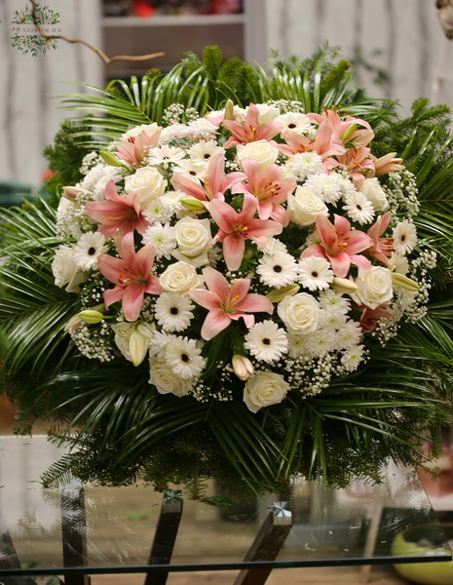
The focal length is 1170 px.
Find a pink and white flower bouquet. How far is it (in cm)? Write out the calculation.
Position in the image: (243, 251)
Endpoints: (53, 262), (433, 253)
Size in the image = sqrt((433 - 53)^2 + (262 - 253)^2) = 380 px
True size: about 64.1 cm
Distance = focal length * true size / size in the image = 1170 * 64.1 / 380 = 197.4 cm
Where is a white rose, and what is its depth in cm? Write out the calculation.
Position in the image: (193, 241)
Endpoints: (192, 217), (196, 267)
Size in the image = sqrt((196 - 192)^2 + (267 - 217)^2) = 50 px
True size: about 8.2 cm
Distance = focal length * true size / size in the image = 1170 * 8.2 / 50 = 191.9 cm
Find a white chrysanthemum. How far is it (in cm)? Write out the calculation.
Position in the image: (266, 341)
Endpoints: (246, 334), (286, 348)
Size in the image = sqrt((286 - 246)^2 + (348 - 334)^2) = 42 px
True size: about 6.9 cm
Distance = focal length * true size / size in the image = 1170 * 6.9 / 42 = 192.2 cm
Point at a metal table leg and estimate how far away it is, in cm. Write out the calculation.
Position in the image: (74, 530)
Endpoints: (72, 480), (76, 584)
Size in the image = sqrt((76 - 72)^2 + (584 - 480)^2) = 104 px
True size: about 16.8 cm
Distance = focal length * true size / size in the image = 1170 * 16.8 / 104 = 189.0 cm
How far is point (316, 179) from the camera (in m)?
2.007
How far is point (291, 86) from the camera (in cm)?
239.4
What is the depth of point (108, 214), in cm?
200.5
